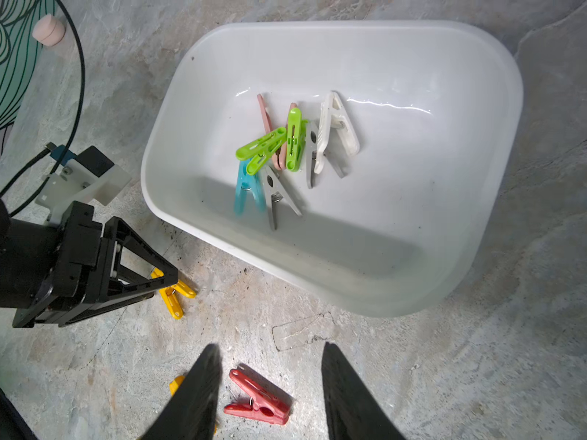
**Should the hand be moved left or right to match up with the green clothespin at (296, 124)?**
Right.

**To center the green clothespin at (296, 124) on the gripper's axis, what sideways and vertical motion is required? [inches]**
In the gripper frame, pointing the fingers straight at the green clothespin at (296, 124) calls for a shift of 1.0 inches right and 2.3 inches up.

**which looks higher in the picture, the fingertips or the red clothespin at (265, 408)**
In the picture, the fingertips appear higher than the red clothespin at (265, 408).

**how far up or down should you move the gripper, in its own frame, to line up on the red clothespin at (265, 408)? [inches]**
For the arm to point straight at the red clothespin at (265, 408), its up/down shift in gripper coordinates is 5.1 inches down.

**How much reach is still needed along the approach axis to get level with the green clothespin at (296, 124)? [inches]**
Around 6.4 inches forward.

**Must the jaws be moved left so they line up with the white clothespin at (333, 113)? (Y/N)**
N

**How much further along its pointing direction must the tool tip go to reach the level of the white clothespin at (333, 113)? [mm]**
About 166 millimetres.

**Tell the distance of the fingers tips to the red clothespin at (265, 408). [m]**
The fingertips are 0.139 metres from the red clothespin at (265, 408).

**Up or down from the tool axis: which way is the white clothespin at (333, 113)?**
For pointing at the white clothespin at (333, 113), the required vertical shift in the gripper's frame is up.

